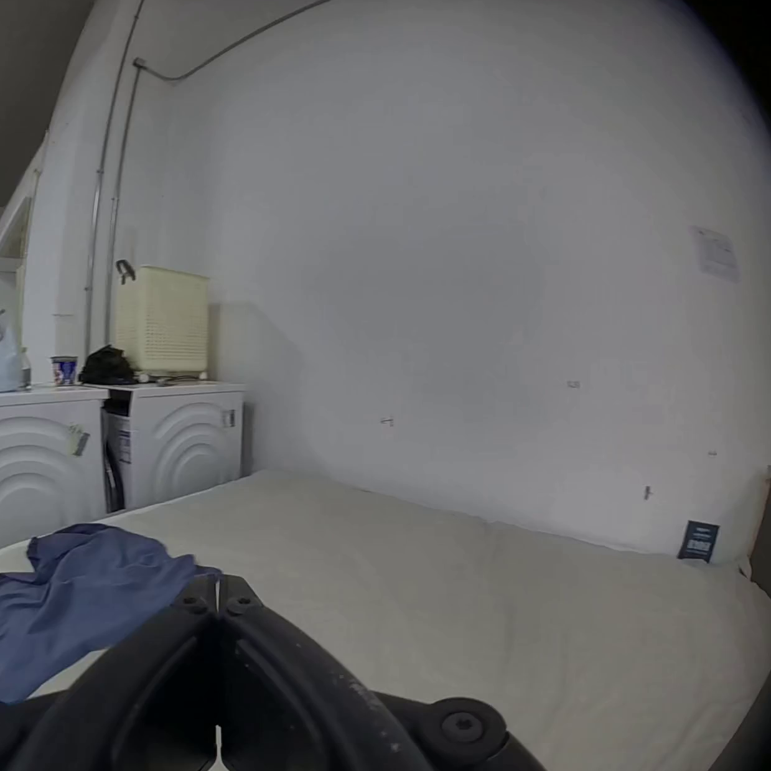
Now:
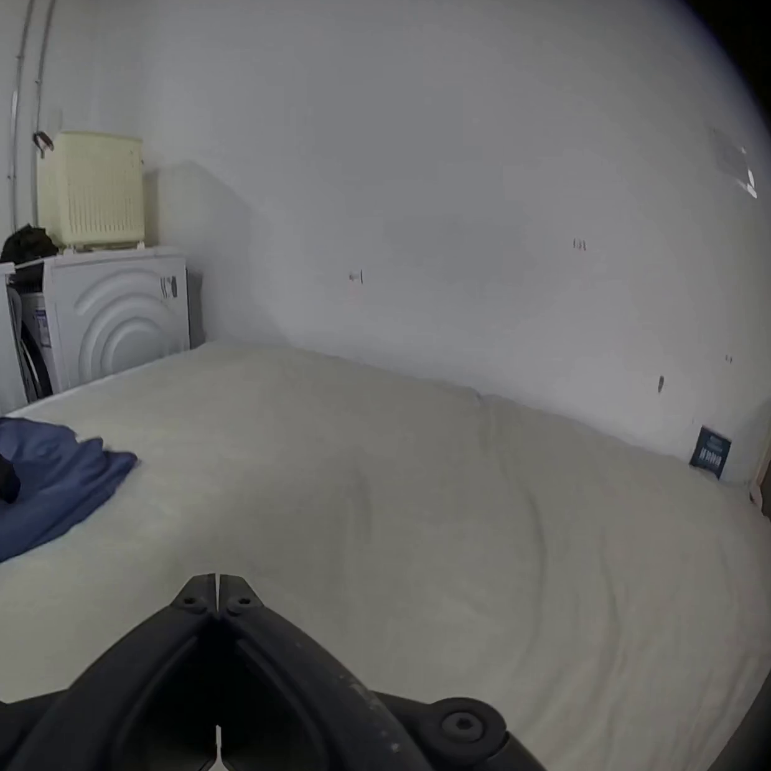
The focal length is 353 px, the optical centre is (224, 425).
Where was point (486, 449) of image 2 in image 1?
[482, 568]
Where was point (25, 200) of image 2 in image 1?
[99, 312]
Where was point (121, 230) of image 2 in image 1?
[188, 360]
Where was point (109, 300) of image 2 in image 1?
[180, 427]
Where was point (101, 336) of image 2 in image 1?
[171, 458]
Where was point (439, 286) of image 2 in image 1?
[455, 429]
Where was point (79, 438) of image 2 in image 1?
[171, 552]
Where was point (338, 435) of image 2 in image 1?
[368, 561]
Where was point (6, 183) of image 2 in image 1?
[83, 294]
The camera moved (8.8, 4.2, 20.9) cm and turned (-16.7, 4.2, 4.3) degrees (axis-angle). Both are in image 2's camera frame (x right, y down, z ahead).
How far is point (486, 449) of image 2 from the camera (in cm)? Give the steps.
Same point in image 1: (482, 568)
Lens distortion: too large to triangulate
Estimated depth ~ 50.6 cm
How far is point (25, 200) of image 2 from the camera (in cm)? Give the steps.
Same point in image 1: (99, 312)
Lens distortion: too large to triangulate
Estimated depth ~ 136.6 cm
